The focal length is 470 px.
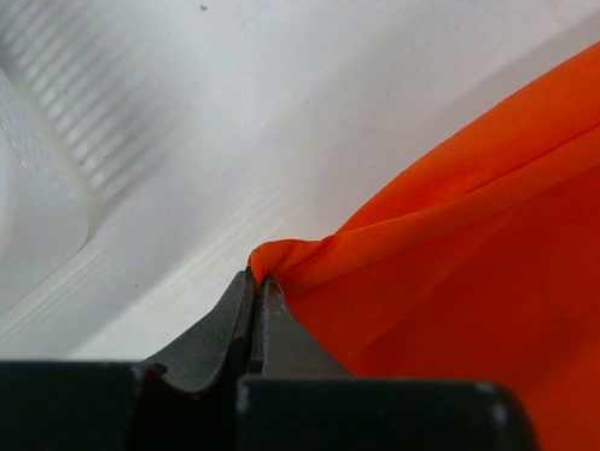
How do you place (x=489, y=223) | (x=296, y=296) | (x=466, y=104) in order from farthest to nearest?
1. (x=466, y=104)
2. (x=489, y=223)
3. (x=296, y=296)

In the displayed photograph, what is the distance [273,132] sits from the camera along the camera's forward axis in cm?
23.6

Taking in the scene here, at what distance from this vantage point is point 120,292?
0.244 meters

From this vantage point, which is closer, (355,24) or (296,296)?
(296,296)

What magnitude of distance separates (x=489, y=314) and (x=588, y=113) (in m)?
0.084

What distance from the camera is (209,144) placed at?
243mm

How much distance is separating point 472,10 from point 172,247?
0.185 m

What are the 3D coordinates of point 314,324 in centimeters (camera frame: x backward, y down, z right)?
(-17.8, 3.7, 0.5)

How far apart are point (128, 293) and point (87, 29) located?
15.4 centimetres

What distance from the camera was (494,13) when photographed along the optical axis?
22.1cm

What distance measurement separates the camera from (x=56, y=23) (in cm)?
27.1

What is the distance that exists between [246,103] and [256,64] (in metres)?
0.021

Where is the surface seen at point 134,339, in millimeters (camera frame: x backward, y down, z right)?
(-239, 59, -85)

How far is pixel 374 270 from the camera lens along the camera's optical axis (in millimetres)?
184

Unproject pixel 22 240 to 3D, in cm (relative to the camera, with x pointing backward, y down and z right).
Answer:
(-18.2, 0.6, -11.1)

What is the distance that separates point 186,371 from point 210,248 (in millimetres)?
166

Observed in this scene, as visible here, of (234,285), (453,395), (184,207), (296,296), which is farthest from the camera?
(184,207)

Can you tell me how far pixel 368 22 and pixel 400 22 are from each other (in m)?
0.015

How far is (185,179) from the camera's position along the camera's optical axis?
0.243m

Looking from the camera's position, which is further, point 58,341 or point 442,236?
point 58,341

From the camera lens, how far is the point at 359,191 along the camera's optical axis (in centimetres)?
22.4

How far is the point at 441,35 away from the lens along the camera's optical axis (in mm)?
225

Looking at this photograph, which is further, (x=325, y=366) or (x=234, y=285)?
(x=234, y=285)
